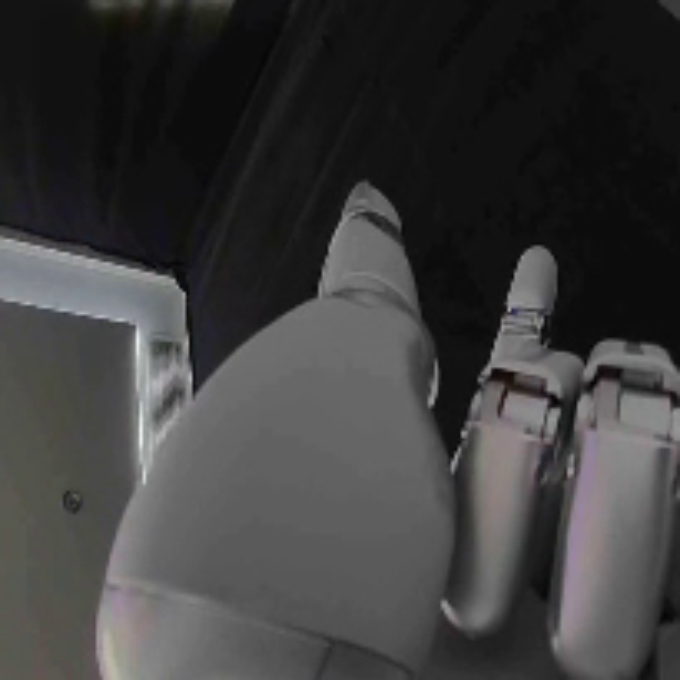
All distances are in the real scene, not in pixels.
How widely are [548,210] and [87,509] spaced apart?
4.901 feet

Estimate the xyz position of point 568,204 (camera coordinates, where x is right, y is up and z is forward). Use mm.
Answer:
(264, 126, 468)

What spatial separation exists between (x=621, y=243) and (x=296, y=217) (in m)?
0.747

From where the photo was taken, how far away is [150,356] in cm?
165.6

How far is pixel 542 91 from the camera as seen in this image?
19.51 inches

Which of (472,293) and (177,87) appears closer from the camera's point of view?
(472,293)

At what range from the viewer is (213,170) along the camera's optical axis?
59.79 inches

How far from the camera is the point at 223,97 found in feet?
4.287

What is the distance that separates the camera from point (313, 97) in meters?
0.997

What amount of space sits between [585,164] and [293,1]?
98.7cm

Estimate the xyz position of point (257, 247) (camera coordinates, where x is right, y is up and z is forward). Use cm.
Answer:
(-22.6, 20.1, 120.6)

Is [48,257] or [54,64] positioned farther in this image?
[48,257]

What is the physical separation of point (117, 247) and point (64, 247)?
0.740 ft

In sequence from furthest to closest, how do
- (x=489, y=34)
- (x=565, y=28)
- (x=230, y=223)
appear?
(x=230, y=223), (x=489, y=34), (x=565, y=28)

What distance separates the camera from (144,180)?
4.864 feet

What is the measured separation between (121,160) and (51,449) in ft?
2.673

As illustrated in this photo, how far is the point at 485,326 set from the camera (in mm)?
576

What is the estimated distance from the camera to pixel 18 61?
1.051m

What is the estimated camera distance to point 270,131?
1184 millimetres

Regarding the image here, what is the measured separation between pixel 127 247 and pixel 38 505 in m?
0.853

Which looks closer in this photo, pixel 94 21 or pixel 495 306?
pixel 495 306

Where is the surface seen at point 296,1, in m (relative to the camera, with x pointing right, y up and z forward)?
(-0.137, 0.747, 1.115)

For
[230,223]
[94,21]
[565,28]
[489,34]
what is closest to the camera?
[565,28]
